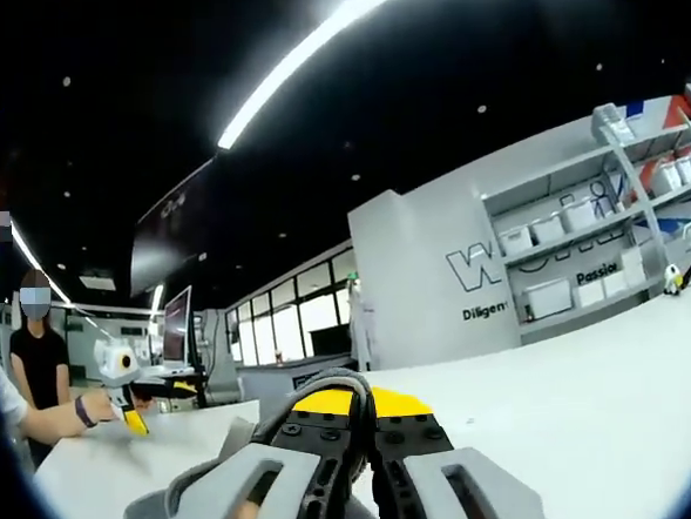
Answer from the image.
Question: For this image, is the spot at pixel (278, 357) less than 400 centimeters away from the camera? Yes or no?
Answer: yes

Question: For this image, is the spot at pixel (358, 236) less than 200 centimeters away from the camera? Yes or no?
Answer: no

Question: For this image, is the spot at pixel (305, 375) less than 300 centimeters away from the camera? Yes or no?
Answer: yes

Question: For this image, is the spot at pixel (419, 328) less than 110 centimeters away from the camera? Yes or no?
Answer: no

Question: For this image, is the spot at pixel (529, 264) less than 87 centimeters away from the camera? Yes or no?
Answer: no

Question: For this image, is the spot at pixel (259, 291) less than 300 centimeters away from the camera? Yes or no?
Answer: no

